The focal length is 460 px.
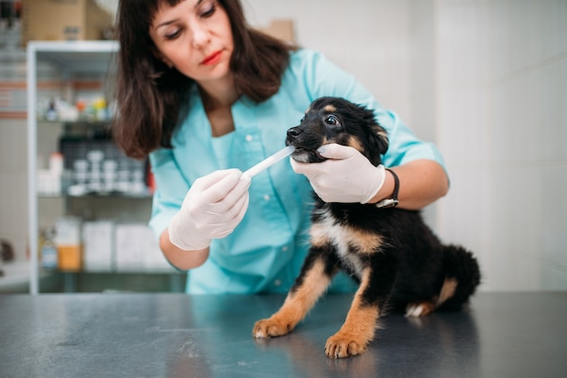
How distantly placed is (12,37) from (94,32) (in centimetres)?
79

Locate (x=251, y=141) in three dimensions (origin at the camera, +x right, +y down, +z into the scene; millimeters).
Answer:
(-101, -150, 1456)

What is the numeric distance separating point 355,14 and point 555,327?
2637mm

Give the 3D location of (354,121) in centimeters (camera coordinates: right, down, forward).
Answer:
(17, -16, 109)

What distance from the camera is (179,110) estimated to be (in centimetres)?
154

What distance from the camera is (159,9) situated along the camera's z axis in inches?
50.5

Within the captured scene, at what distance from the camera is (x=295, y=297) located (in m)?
1.15

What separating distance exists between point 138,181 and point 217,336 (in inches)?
90.8

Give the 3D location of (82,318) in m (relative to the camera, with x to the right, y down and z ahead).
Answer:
(-0.54, 0.35, 1.24)

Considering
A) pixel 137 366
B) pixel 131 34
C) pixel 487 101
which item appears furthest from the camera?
pixel 487 101

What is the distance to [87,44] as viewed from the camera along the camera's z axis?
2923mm

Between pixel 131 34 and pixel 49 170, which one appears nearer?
pixel 131 34

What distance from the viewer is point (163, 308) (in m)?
1.34

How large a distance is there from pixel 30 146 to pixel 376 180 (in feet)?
8.71

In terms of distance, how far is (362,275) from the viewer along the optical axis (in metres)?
1.15

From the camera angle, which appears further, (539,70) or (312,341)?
(539,70)

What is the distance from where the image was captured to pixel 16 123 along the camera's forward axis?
3355 mm

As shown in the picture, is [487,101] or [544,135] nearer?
[544,135]

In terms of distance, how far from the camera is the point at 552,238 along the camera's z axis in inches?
64.2

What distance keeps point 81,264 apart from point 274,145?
7.38 ft

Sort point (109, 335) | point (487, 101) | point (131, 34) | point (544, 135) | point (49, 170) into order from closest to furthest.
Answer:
point (109, 335)
point (131, 34)
point (544, 135)
point (487, 101)
point (49, 170)

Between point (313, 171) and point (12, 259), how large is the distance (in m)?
3.09

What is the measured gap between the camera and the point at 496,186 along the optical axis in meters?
2.28
